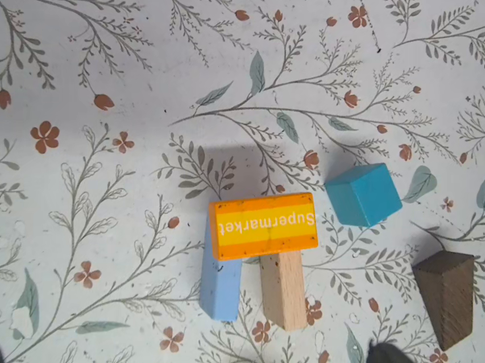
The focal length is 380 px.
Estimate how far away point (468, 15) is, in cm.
31.3
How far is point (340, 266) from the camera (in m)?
0.261
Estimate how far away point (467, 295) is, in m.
0.264
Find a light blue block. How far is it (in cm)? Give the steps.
Pixel: (361, 190)
Endpoints: (334, 208), (393, 184)
Size in the image = sqrt((393 - 334)^2 + (208 - 184)^2) = 64 px
Real size ≈ 3.9 cm
Distance = focal length * real size / size in the image = 380 * 3.9 / 64 = 23.2 cm
